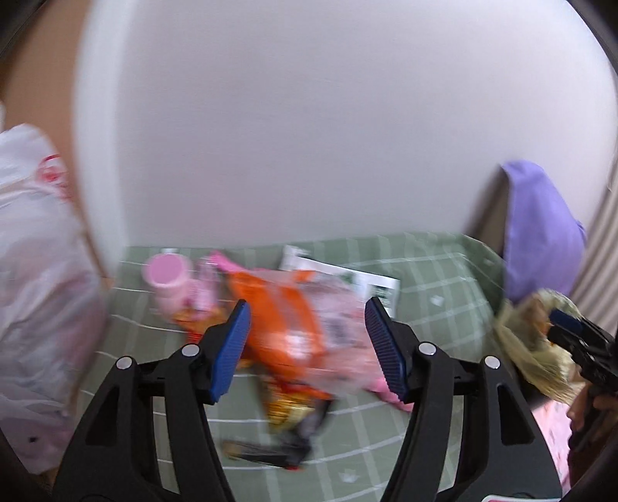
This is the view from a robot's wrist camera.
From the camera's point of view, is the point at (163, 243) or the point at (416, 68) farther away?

Depth comparison of the point at (416, 68) and the point at (163, 243): the farther is the point at (163, 243).

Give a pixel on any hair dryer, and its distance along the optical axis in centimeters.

I'd need a view that shows the hair dryer, and this one doesn't.

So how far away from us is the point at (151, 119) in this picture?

Measured from the camera, the point at (151, 119) is 19.2cm away.

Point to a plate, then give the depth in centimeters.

I can't find the plate in this picture.

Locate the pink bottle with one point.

(166, 274)

